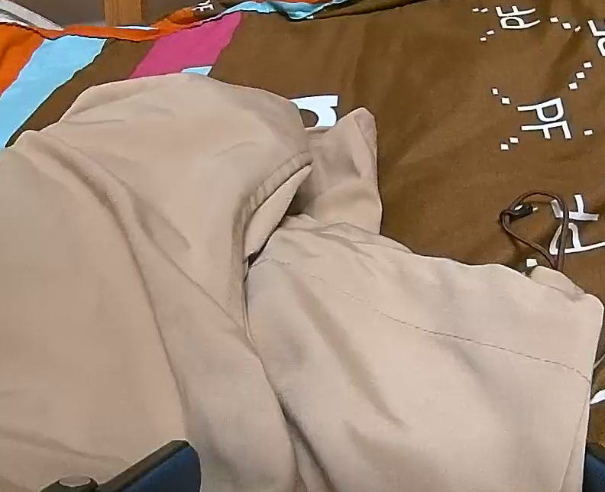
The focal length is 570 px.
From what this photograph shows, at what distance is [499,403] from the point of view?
12.0 cm

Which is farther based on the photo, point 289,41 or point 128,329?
point 289,41

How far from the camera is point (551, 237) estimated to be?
0.220 metres

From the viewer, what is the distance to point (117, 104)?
0.838 ft

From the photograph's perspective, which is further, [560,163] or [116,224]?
[560,163]

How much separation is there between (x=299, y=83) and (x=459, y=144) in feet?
0.488

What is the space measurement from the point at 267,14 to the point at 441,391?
1.563 feet

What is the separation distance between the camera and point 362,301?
0.510ft

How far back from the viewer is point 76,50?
540 mm

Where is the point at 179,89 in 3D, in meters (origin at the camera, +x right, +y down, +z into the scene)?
(-0.058, -0.073, 0.255)

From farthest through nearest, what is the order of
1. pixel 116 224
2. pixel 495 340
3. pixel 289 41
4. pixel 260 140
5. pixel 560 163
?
1. pixel 289 41
2. pixel 560 163
3. pixel 260 140
4. pixel 116 224
5. pixel 495 340

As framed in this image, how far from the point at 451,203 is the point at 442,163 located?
34mm

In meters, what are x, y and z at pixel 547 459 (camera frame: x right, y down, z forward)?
(0.052, 0.046, 0.109)

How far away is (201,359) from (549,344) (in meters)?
0.088

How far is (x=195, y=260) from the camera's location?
168mm

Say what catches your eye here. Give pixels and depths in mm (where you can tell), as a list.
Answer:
- beige garment (149, 285): 161 mm
- thin dark cord (540, 231)

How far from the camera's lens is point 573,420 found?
0.373 feet

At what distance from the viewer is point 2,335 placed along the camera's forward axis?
0.148 metres
